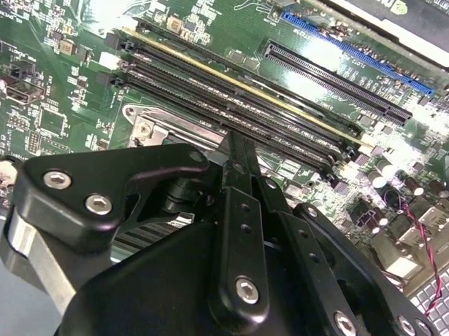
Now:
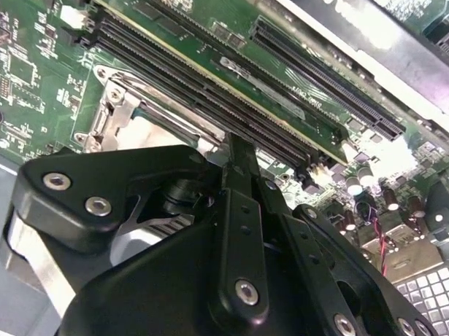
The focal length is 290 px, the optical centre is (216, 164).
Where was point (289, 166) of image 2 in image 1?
[314, 171]
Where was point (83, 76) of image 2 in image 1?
[112, 118]
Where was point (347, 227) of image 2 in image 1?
[380, 222]
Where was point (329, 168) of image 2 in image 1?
[354, 160]
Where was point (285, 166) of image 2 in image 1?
[309, 172]
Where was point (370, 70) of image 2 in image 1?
[395, 34]
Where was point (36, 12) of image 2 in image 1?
[70, 66]
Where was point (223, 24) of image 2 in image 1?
[238, 51]
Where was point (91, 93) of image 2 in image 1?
[119, 133]
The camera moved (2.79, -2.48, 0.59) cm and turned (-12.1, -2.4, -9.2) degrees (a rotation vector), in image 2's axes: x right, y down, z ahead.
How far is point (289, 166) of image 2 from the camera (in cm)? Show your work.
Match in image 1: (314, 171)
Lens distortion: small
Corrected for the turn = (314, 171) rotated by (12.1, 2.4, 9.2) degrees = (331, 126)
Disparity in x = 331 - 289 = 42 px
Pixels from centre = 331 - 216 = 115 px
Depth = (focal length · move right - pixels from centre · move ahead) / disparity = (290 · 2.79 - 115 · 0.59) / 42 = (809.1 - 67.85) / 42 = 741.25 / 42 = 17.6 cm
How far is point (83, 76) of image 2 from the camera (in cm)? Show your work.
Match in image 1: (112, 118)
Lens distortion: small
Corrected for the turn = (112, 118) rotated by (12.1, 2.4, 9.2) degrees = (133, 37)
Disparity in x = 133 - 83 = 50 px
Pixels from centre = 133 - 216 = -83 px
Depth = (focal length · move right - pixels from centre · move ahead) / disparity = (290 · 2.79 - (-83) · 0.59) / 50 = (809.1 - (-48.97)) / 50 = 858.07 / 50 = 17.2 cm
